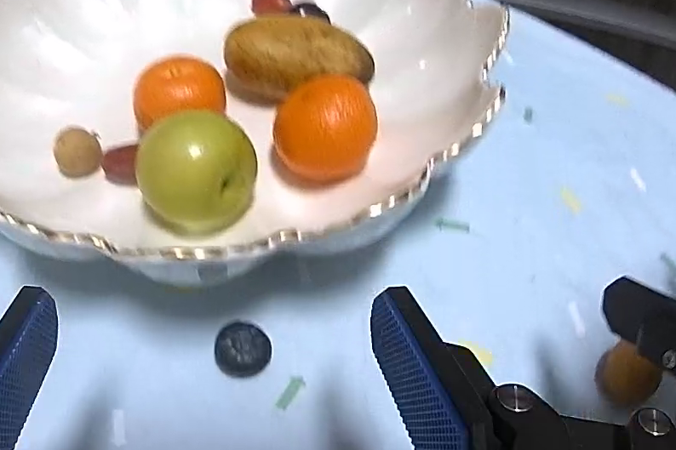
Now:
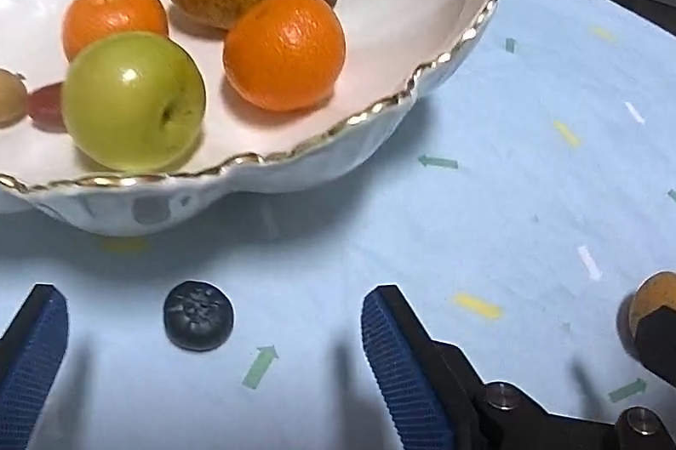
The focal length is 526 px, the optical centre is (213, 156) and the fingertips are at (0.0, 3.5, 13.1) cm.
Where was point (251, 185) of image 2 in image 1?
[291, 251]
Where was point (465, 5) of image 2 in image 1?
[481, 95]
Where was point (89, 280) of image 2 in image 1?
[154, 316]
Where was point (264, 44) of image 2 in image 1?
[307, 124]
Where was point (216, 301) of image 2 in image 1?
[258, 338]
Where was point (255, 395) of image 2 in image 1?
[285, 415]
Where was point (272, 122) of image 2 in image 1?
[312, 188]
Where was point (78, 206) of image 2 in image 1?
[159, 269]
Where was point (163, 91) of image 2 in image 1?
[223, 165]
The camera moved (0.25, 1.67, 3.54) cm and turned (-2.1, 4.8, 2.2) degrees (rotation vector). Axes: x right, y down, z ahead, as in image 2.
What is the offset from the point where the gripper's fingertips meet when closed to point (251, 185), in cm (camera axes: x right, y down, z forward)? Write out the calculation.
Same point in image 1: (291, 251)
Lens distortion: too large to triangulate
Depth by eye ≈ 13.3 cm
Right of the camera = (x - centre x) · depth / focal length = (251 - 213) · 13.3 / 526 = 1.0 cm
Down from the camera = (y - centre y) · depth / focal length = (185 - 156) · 13.3 / 526 = 0.7 cm
From the fingertips = (right, down, depth) - fingertips = (1.0, 0.7, 13.3) - (0.0, 3.5, 13.1) = (1.0, -2.8, 0.2) cm
Would closing now pinch that exact spot? no
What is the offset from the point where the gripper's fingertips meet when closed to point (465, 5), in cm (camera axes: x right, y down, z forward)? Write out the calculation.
Same point in image 1: (481, 95)
Lens distortion: too large to triangulate
Depth by eye ≈ 15.8 cm
Right of the camera ≈ 8.5 cm
Down from the camera ≈ -5.1 cm
From the fingertips = (right, down, depth) - fingertips = (8.5, -5.1, 15.8) - (0.0, 3.5, 13.1) = (8.5, -8.6, 2.7) cm
Would closing now pinch that exact spot? no
